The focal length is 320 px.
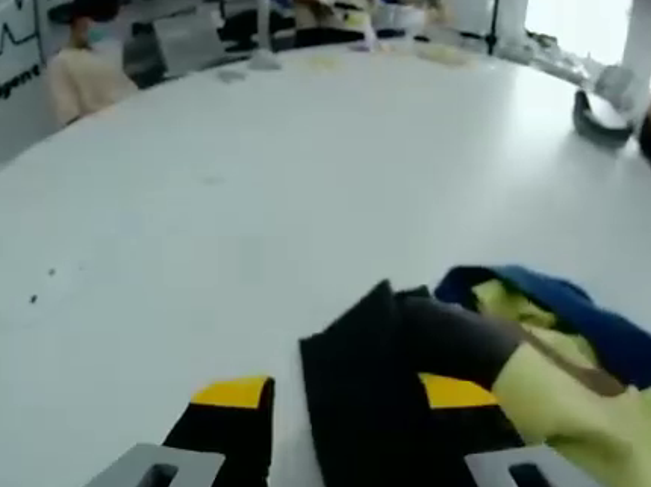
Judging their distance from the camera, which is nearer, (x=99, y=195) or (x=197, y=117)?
(x=99, y=195)

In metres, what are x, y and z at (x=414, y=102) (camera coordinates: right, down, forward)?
(0.167, -0.271, 0.558)

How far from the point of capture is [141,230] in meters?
0.277

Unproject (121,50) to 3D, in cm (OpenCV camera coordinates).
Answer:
(-152.2, -138.9, 169.2)

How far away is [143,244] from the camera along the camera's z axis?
0.862 ft

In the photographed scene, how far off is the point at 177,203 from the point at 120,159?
19.2 cm

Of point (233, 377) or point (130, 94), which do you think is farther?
point (130, 94)

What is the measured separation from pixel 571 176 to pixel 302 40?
1239 millimetres

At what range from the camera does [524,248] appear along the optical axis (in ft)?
0.853

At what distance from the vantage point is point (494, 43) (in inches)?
58.78

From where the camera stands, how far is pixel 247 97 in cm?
56.9

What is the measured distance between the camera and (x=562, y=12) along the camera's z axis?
2.763 meters

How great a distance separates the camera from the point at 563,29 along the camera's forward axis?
2.893 meters

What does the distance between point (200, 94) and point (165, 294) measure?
1.800ft

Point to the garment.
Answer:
(374, 418)

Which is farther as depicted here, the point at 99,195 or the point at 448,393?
the point at 99,195

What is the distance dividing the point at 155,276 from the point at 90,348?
8.3 centimetres

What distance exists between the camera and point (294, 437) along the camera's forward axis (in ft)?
0.494
